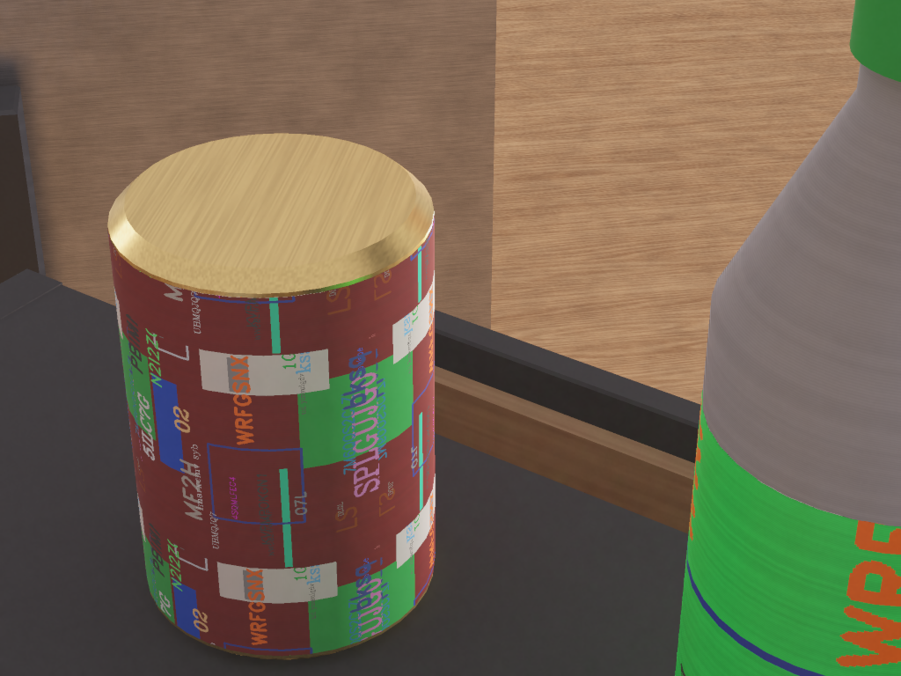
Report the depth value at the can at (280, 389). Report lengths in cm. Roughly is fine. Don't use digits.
Thirty-eight centimetres
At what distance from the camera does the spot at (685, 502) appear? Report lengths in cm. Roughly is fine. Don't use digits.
Fifty-five centimetres
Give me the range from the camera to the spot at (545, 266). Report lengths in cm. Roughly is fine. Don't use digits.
Three hundred ten centimetres
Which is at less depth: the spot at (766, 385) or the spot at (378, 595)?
The spot at (766, 385)
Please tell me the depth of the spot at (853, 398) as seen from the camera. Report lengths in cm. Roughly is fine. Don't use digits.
Twenty-seven centimetres
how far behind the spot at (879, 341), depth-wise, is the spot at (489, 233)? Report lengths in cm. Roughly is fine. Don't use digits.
One hundred eighty-three centimetres
